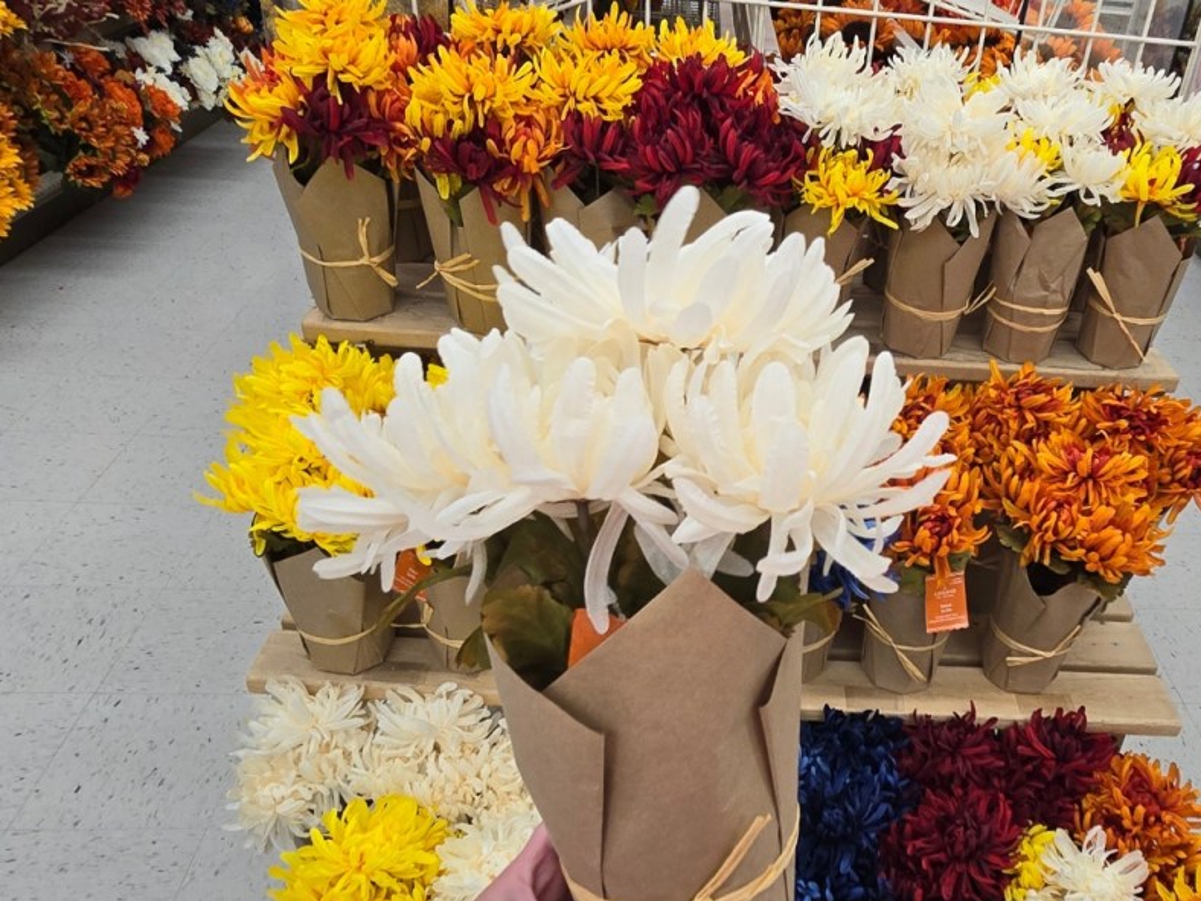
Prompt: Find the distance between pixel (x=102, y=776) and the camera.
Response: Depth: 120.1 cm.

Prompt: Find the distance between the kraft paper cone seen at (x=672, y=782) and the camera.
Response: Depth: 52.5 cm.

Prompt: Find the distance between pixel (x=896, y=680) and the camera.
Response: Depth: 96.8 cm.

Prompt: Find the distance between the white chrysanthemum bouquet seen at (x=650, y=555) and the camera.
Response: Depth: 47.4 cm.

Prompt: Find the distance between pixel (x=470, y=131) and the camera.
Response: Depth: 85.7 cm.

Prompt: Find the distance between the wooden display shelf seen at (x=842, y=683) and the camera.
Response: Depth: 97.9 cm.

